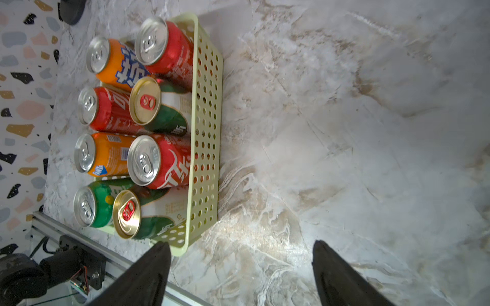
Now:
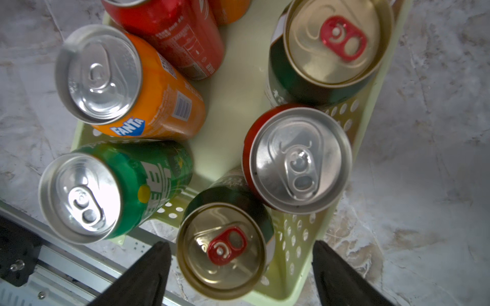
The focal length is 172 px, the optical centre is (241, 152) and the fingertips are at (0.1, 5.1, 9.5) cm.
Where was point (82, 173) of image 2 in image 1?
[86, 195]
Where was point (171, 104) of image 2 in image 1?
[117, 154]
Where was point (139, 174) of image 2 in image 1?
[107, 191]
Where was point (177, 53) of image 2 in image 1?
[124, 129]
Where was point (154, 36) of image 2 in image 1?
[106, 128]
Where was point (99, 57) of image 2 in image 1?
[84, 146]
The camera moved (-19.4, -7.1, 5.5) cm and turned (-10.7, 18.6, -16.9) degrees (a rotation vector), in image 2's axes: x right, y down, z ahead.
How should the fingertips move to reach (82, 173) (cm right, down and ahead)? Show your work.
Match in image 1: (86, 195)
Lens distortion: small
With the camera's turn undone = (86, 195) rotated by (10.7, -18.6, 16.9) degrees = (-67, 94)
Parallax in x = -67 - 82 = -149 px
Pixels from centre = -67 - 241 = -308 px
Depth = (focal length * move right - pixels from centre * move ahead) / parallax = (172 * (-19.4) - (-308) * 5.5) / (-149) = (-3336.8 - (-1694)) / (-149) = -1642.8 / (-149) = 11.0 cm
Right of the camera = (x - centre x) * depth / focal length = (82 - 241) * 11.0 / 172 = -10.2 cm
Down from the camera = (y - centre y) * depth / focal length = (173 - 152) * 11.0 / 172 = 1.3 cm
Offset = (right, down, depth) - fingertips = (-10.2, 1.3, 11.0) - (0.1, 5.1, 9.5) = (-10.3, -3.8, 1.5) cm
Between the fingers? no
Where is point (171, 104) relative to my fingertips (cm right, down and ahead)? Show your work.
Match in image 1: (117, 154)
Lens distortion: small
With the camera's turn undone = (117, 154) rotated by (10.7, -18.6, 16.9) degrees = (5, 52)
Parallax in x = 5 - 171 = -166 px
Pixels from centre = 5 - 241 = -236 px
Depth = (focal length * move right - pixels from centre * move ahead) / parallax = (172 * (-19.4) - (-236) * 5.5) / (-166) = (-3336.8 - (-1298)) / (-166) = -2038.8 / (-166) = 12.3 cm
Right of the camera: about -5.0 cm
Down from the camera: about -3.2 cm
Offset = (right, down, depth) - fingertips = (-5.0, -3.2, 12.3) - (0.1, 5.1, 9.5) = (-5.1, -8.3, 2.8) cm
Between the fingers? no
